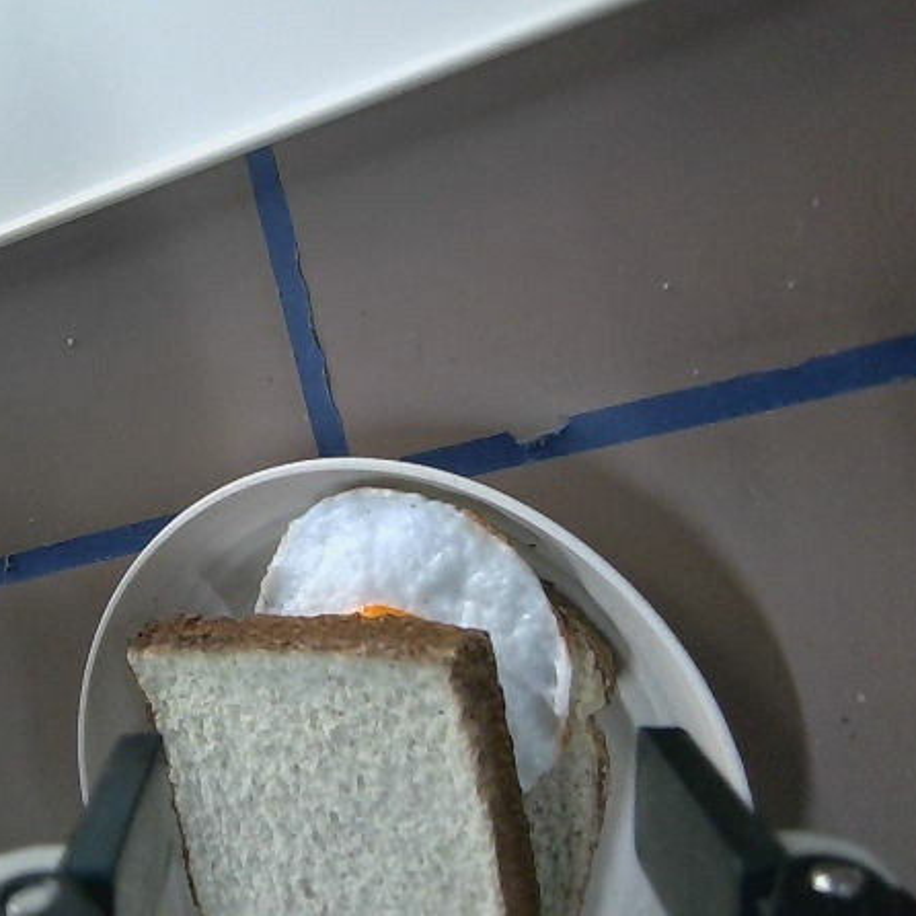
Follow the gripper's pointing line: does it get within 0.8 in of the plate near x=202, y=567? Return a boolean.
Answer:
False
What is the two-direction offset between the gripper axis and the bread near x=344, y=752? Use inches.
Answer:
left by 0.3; down by 1.5
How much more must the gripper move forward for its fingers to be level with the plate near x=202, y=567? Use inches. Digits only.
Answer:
5.2
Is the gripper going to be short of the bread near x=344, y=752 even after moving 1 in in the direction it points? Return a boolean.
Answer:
True
